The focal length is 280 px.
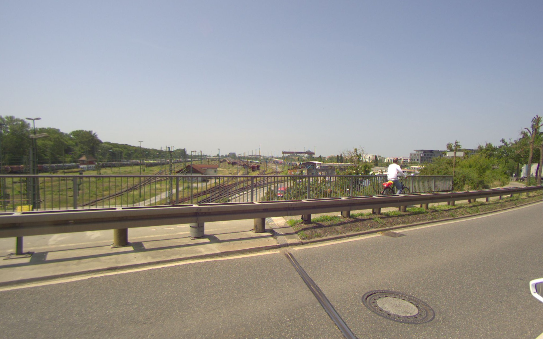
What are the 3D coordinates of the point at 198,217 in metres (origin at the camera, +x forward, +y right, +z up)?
(5.16, -1.38, -0.82)

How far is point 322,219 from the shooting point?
23.8 ft

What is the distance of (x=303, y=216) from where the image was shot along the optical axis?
6.72 meters

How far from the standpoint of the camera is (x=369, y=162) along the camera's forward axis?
819 inches

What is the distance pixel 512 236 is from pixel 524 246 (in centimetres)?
76

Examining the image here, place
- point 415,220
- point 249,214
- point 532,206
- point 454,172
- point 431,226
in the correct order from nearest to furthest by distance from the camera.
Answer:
point 249,214
point 431,226
point 415,220
point 532,206
point 454,172

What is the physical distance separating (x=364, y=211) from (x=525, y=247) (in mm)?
3590

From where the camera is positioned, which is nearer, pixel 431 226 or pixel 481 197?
pixel 431 226

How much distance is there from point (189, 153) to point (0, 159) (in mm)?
31645

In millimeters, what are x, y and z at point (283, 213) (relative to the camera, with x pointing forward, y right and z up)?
(6132, 228, -897)

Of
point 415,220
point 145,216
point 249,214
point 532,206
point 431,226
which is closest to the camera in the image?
point 145,216

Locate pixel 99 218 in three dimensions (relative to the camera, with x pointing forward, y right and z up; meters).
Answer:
(4.33, -2.70, -0.70)

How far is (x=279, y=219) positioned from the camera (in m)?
7.23

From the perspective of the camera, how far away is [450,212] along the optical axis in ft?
30.9

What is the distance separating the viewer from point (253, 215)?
18.7 ft

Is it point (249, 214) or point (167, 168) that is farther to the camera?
point (167, 168)

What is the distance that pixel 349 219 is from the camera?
7225 mm

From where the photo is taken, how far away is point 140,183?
7.34 meters

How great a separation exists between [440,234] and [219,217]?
5.27 m

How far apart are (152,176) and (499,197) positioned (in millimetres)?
16191

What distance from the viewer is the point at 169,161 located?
51345mm

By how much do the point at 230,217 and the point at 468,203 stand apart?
1036cm

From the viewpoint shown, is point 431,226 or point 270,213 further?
point 431,226
